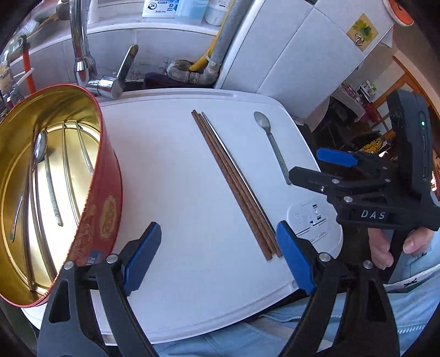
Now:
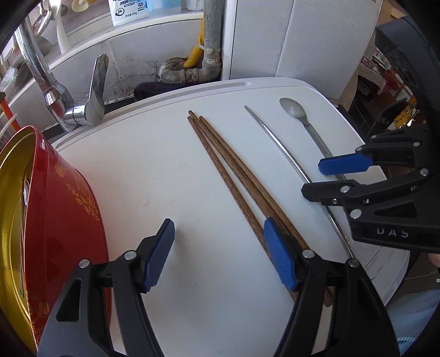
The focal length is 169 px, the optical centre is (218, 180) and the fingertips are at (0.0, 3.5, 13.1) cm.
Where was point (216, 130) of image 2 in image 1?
[210, 126]
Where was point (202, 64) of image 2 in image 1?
[204, 71]
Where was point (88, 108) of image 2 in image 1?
[114, 84]
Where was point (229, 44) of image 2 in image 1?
[229, 62]
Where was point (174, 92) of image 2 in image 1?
[180, 89]
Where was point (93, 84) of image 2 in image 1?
[122, 67]
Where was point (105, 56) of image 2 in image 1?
[136, 46]
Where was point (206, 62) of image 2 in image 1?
[208, 71]
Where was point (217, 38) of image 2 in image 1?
[222, 56]
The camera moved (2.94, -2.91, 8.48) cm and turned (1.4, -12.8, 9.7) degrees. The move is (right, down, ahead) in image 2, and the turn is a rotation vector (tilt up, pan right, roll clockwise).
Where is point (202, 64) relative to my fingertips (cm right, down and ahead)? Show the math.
In image 1: (204, 71)
Lens distortion: too large to triangulate
Depth ≈ 24.5 cm
Right of the camera ≈ -2.8 cm
Down from the camera ≈ -20.4 cm
From the fingertips = (right, down, depth) - fingertips = (-2.8, -20.4, 24.5) - (0.0, 3.5, 13.1) = (-2.8, -23.9, 11.4) cm
Between the fingers? no
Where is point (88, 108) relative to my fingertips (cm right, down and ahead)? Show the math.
In image 1: (114, 84)
Lens distortion: too large to triangulate
Depth ≈ 16.0 cm
Right of the camera ≈ -17.3 cm
Down from the camera ≈ -9.5 cm
From the fingertips = (right, down, depth) - fingertips = (-17.3, -9.5, 16.0) - (0.0, 3.5, 13.1) = (-17.3, -13.0, 2.9) cm
Between the fingers? no
